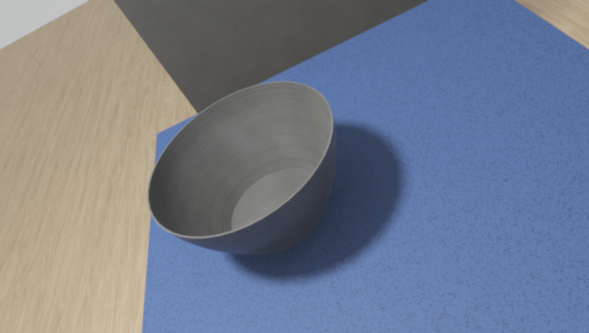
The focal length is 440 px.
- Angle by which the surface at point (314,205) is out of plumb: 22 degrees
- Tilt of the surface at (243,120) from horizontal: 69 degrees
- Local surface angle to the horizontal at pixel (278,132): 64 degrees
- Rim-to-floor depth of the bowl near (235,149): 9.0 centimetres
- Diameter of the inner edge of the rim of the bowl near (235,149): 18.4 centimetres
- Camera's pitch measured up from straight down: 49 degrees
